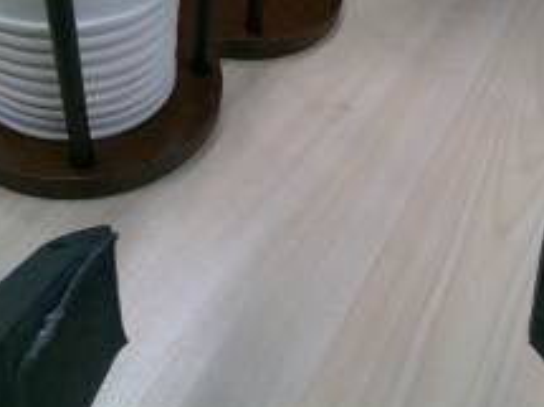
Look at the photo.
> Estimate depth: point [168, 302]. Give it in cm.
Approximately 17.0 centimetres.
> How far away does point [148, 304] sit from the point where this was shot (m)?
It's roughly 0.169 metres from the lens.
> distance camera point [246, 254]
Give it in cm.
Estimated at 18.5 centimetres.
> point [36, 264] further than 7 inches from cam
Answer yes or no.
no
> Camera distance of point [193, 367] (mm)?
159 millimetres.
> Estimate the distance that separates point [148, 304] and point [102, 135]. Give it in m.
Looks like 0.062 metres.
